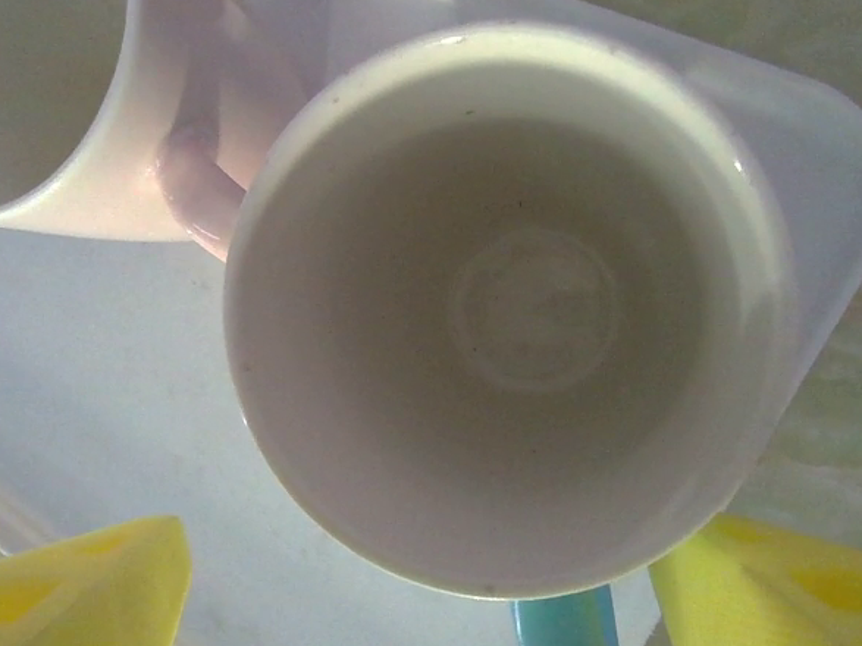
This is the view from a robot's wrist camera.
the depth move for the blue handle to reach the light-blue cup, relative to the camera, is farther
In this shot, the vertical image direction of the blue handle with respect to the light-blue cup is down.
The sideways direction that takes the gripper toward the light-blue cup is right.
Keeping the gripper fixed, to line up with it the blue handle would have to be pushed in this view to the left.
